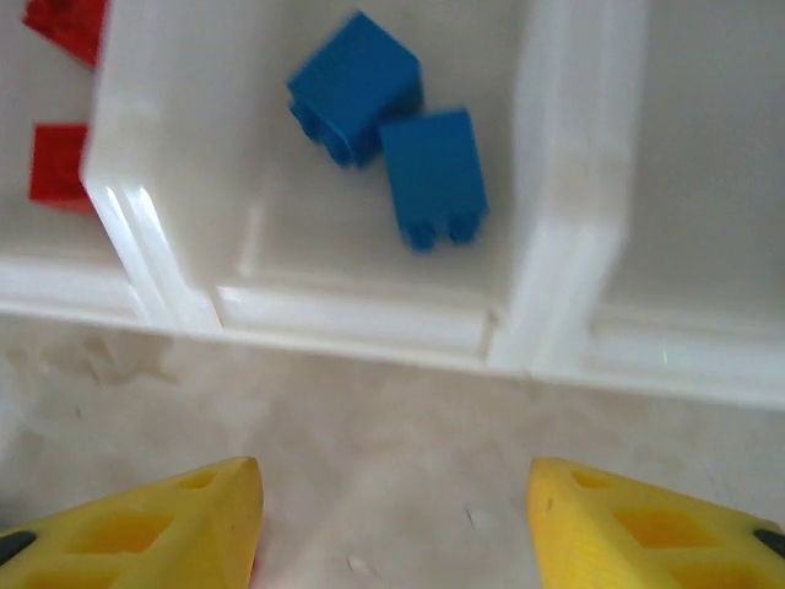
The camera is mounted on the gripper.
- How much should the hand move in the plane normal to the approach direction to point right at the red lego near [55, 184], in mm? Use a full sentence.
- To line the gripper up with the red lego near [55, 184] in its own frame, it should move 134 millimeters left and 31 millimeters up.
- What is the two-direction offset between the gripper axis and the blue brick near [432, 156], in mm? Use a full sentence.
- The sideways and vertical offset from the gripper's axis to the blue brick near [432, 156] is 14 millimeters right and 44 millimeters up.
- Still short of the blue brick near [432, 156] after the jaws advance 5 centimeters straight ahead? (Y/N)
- Y
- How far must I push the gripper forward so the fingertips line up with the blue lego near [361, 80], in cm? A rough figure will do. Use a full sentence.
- Measured along the approach axis, the fingertips are short of the blue lego near [361, 80] by 12 centimeters.
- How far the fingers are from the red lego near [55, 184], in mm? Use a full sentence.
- Measured at the fingertips, my distance to the red lego near [55, 184] is 184 millimeters.
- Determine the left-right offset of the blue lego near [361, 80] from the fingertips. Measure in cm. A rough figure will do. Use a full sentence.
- The side-to-side move that centers the gripper on the blue lego near [361, 80] is 1 centimeter left.
